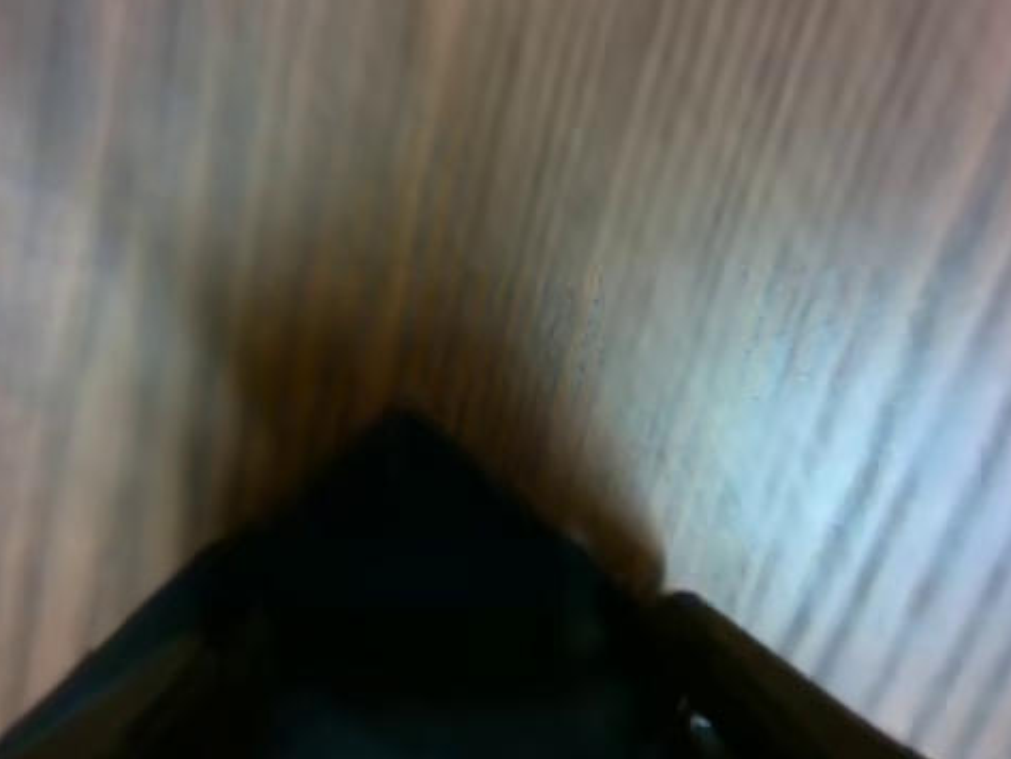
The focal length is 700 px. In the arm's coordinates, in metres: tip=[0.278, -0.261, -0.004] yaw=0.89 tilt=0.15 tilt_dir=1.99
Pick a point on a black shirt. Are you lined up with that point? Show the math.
Black shirt: pixel (407, 529)
Where the gripper would land: (460, 628)
Offset right in the picture: about -0.007 m
Offset up in the picture: about 0.016 m
Picture right, in the arm's axes = (cos(yaw), sin(yaw)) = (cos(0.89), sin(0.89)) = (0.629, 0.777)
Picture up, in the arm's axes = (-sin(yaw), cos(yaw)) = (-0.777, 0.629)
Move = offset right * picture right + offset up * picture up = -0.007 * (0.629, 0.777) + 0.016 * (-0.777, 0.629) = (-0.017, 0.005) m
New position = tip + move = (0.278, -0.261) + (-0.017, 0.005) = (0.261, -0.256) m
Length of the move = sqrt((-0.017)^2 + 0.005^2) = 0.018 m
Lined up (within 0.02 m)? 0.018 < 0.02, so yes
